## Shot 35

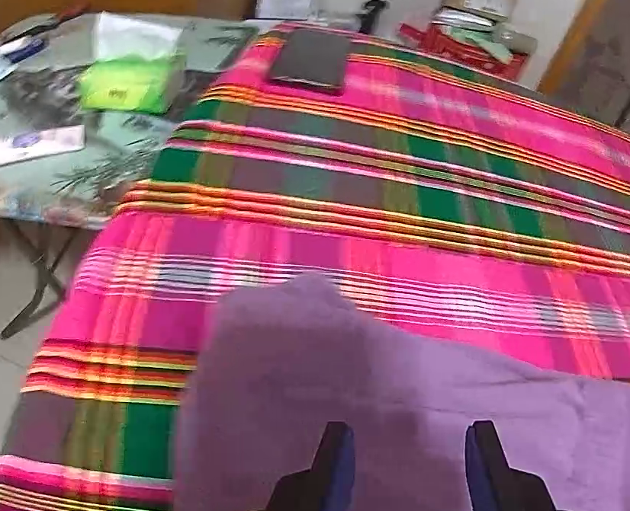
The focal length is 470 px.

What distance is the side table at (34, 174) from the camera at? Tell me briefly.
I'd estimate 495 millimeters.

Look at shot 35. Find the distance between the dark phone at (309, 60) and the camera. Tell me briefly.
Estimated at 476 millimeters.

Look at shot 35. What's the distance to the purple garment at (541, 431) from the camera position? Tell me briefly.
Roughly 214 millimeters.

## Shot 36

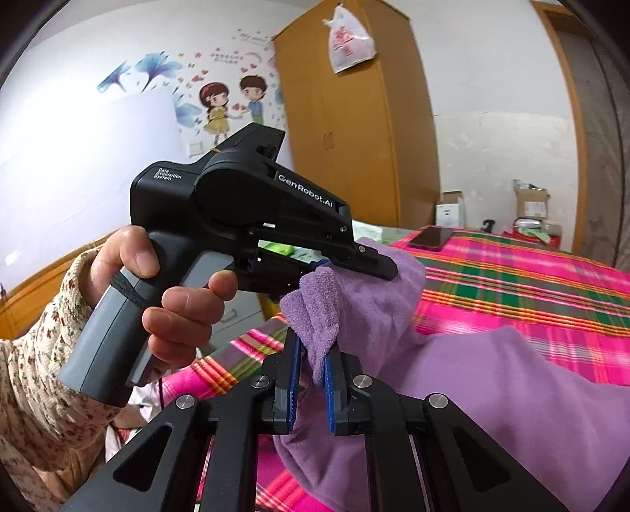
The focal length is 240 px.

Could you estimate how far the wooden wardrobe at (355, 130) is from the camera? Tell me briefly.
Around 1104 millimeters.

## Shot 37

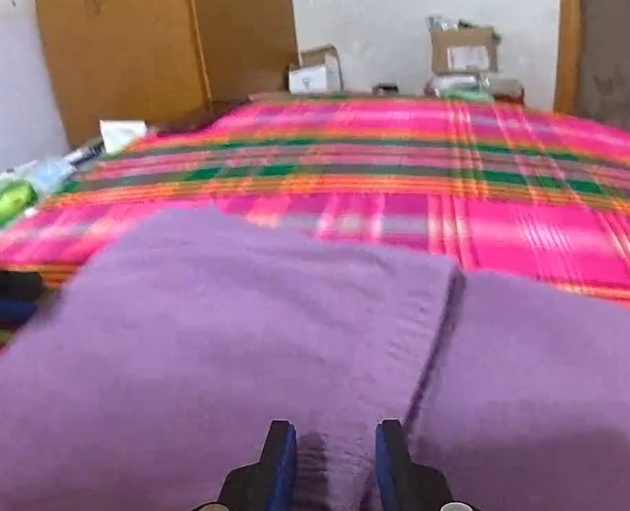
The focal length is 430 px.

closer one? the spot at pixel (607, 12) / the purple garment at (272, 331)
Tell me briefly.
I'd say the purple garment at (272, 331).

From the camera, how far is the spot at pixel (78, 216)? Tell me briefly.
404 millimeters from the camera.

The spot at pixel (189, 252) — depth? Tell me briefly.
Looks like 242 millimeters.

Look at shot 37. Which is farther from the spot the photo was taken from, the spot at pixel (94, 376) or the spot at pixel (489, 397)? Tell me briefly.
I think the spot at pixel (94, 376).

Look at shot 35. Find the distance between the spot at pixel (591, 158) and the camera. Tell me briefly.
Its depth is about 491 millimeters.

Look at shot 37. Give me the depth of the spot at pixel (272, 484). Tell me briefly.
Roughly 85 millimeters.

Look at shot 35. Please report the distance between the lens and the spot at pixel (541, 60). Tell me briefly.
About 1337 millimeters.

